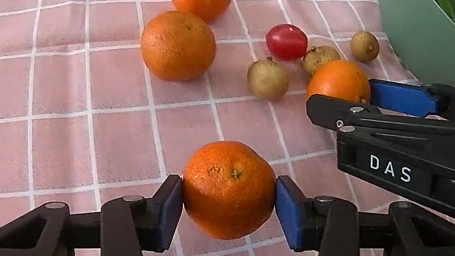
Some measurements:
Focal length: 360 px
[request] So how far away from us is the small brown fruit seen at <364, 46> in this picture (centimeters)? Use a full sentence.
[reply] From where the picture was taken, the small brown fruit seen at <364, 46> is about 25.8 cm away.
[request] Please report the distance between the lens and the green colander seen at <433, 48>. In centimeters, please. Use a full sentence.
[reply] From the lens, the green colander seen at <433, 48> is about 23.0 cm away.
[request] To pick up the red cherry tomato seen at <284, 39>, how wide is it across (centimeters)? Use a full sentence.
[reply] A grasp on the red cherry tomato seen at <284, 39> requires a jaw opening of about 2.9 cm.
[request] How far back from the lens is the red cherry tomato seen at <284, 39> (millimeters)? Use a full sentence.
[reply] From where the picture was taken, the red cherry tomato seen at <284, 39> is about 238 mm away.
